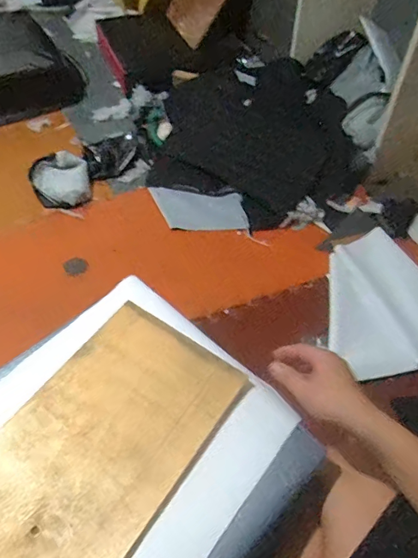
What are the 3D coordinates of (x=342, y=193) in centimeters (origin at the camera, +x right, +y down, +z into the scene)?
(37.7, -24.3, 122.5)

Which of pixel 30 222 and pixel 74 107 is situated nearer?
pixel 30 222

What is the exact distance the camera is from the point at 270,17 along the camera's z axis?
144.3 centimetres

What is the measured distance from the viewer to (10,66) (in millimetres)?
1492

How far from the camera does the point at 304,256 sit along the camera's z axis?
107.9 cm

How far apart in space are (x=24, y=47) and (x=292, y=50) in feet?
3.079

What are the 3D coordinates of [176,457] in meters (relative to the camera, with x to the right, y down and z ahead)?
(-0.040, 0.217, 0.529)

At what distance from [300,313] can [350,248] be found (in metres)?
0.239

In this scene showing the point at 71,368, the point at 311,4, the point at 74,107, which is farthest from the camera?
the point at 74,107

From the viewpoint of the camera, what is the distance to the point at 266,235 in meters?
1.144

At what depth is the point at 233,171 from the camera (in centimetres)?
121.9

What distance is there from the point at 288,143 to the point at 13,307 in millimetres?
873

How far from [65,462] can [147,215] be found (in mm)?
753

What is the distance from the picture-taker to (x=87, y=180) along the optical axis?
120.4 cm

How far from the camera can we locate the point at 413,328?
95.8cm

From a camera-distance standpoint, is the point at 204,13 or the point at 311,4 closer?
the point at 311,4

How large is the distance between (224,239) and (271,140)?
35.0 cm

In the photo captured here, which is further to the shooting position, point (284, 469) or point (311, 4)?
point (311, 4)

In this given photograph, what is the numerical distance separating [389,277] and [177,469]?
726mm

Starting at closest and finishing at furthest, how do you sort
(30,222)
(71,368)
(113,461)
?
(113,461)
(71,368)
(30,222)

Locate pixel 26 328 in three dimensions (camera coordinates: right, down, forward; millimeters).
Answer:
(-477, 130, 1132)

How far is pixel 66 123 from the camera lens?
1413 millimetres

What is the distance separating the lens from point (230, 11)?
1535 mm
